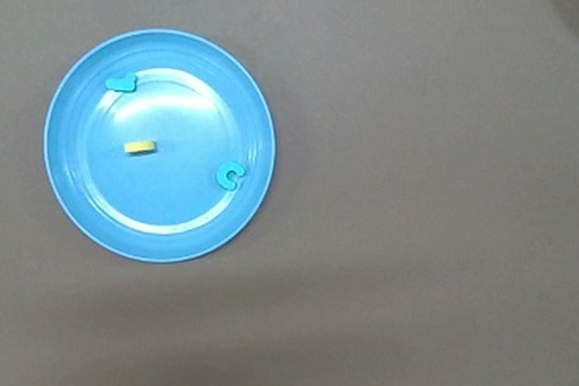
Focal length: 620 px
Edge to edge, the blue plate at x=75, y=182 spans 197 millimetres.
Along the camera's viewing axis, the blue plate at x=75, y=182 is 535 millimetres out.
